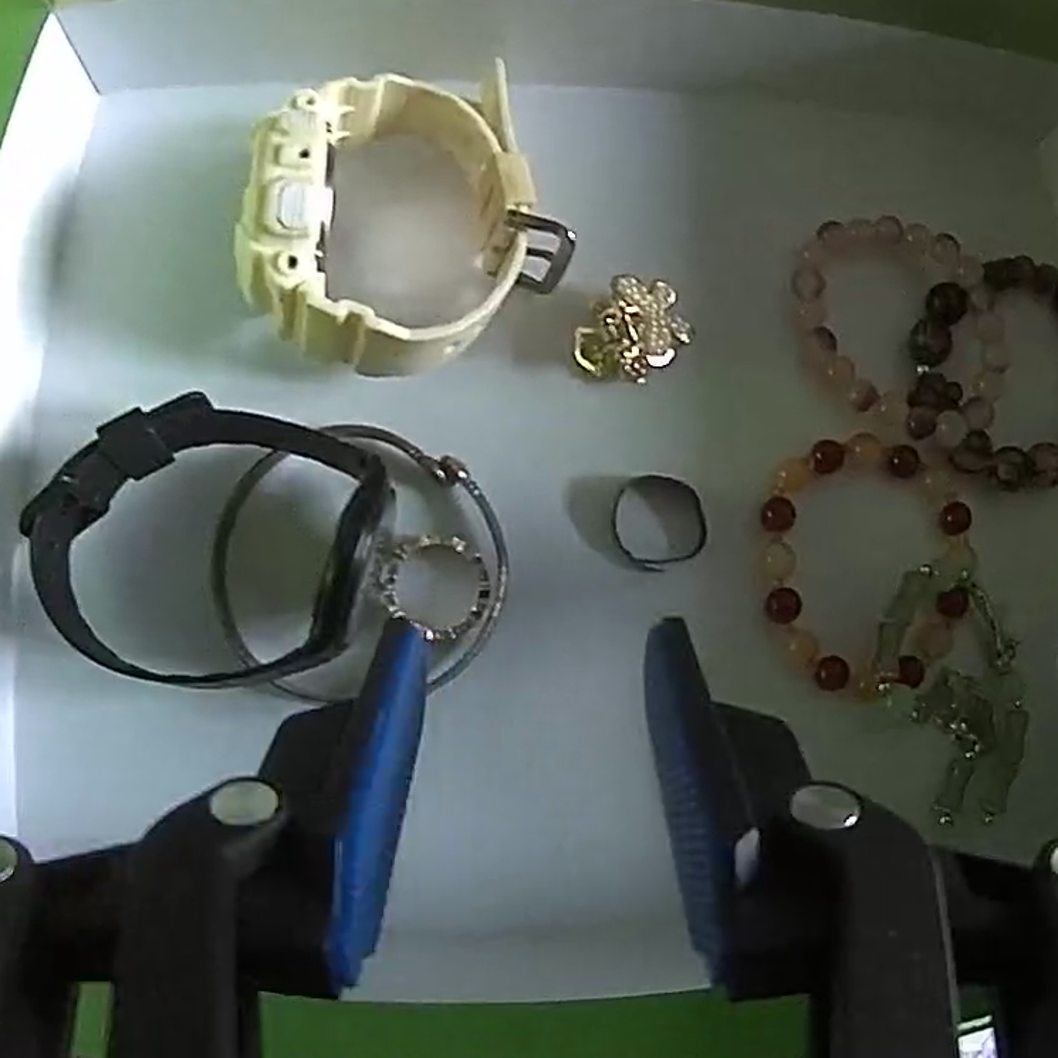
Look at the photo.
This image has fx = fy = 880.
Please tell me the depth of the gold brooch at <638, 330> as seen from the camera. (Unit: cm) I'd estimate 18.6cm.
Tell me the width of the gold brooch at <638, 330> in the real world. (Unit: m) It measures about 0.021m.
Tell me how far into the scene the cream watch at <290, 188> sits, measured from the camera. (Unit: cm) Close to 15.3cm.
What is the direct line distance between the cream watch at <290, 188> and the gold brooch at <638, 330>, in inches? Estimated: 3.1in.
